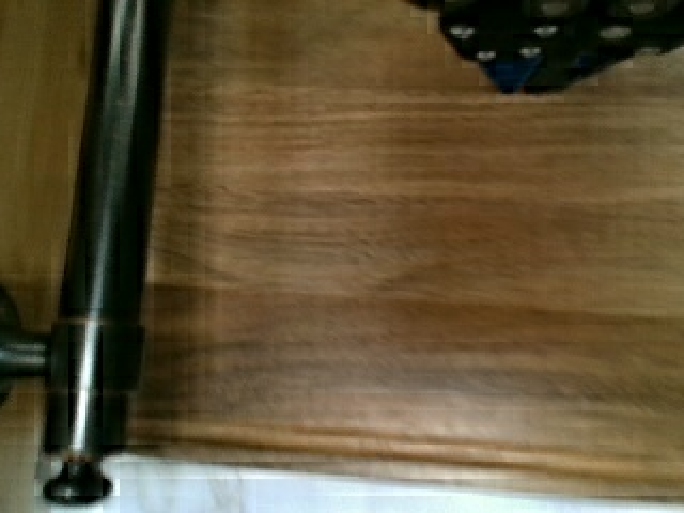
the tray located at column 467, row 266 camera distance - 25.1 centimeters
the handle located at column 107, row 214 camera distance - 20.0 centimeters
point column 283, row 462 camera distance - 24.7 centimeters
point column 663, row 447 camera distance - 22.6 centimeters
point column 618, row 308 camera distance - 23.8 centimeters
point column 298, row 63 camera distance - 28.0 centimeters
